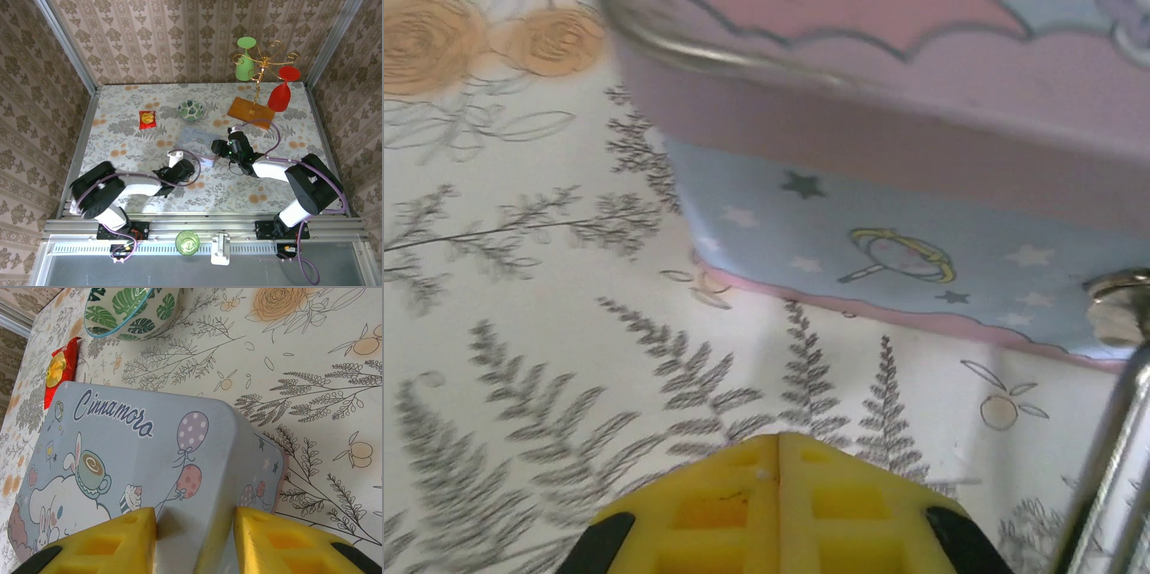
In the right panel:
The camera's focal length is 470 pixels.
In camera coordinates, the surface at (575, 241) has a depth of 117 mm.
Of the surface at (469, 346) and the surface at (422, 105), the camera is closer to the surface at (469, 346).
The image puts the surface at (552, 100) at a depth of 131 mm.
